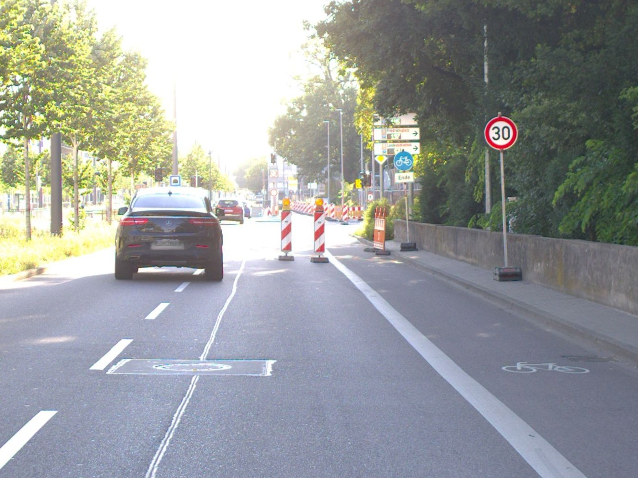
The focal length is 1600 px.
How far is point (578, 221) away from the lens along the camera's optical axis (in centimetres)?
2830

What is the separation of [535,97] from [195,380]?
1961cm

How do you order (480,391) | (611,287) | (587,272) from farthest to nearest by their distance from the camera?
(587,272) > (611,287) > (480,391)

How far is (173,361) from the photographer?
1538cm

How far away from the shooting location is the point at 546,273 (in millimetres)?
27314

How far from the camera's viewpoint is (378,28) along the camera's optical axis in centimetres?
4113

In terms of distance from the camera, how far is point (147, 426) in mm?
10834

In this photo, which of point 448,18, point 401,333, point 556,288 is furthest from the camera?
point 448,18

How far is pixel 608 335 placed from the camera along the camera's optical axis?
1764 centimetres

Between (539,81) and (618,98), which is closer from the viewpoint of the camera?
(618,98)

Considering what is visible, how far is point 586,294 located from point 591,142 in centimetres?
663

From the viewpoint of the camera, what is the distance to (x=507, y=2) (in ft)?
95.4

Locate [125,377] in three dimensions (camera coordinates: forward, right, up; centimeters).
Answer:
(1383, -167, -119)

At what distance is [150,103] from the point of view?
195ft

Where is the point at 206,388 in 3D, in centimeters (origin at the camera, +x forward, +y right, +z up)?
(1304, -91, -121)

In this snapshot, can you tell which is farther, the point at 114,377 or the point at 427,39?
the point at 427,39

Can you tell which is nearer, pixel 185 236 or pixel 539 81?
pixel 185 236

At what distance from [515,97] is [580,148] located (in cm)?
240

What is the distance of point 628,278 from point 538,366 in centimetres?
574

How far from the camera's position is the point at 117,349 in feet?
53.1

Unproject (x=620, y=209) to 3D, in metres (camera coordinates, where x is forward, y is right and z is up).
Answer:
(23.55, 4.41, 0.43)

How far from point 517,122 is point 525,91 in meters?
2.88

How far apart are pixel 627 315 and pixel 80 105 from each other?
22.3 meters
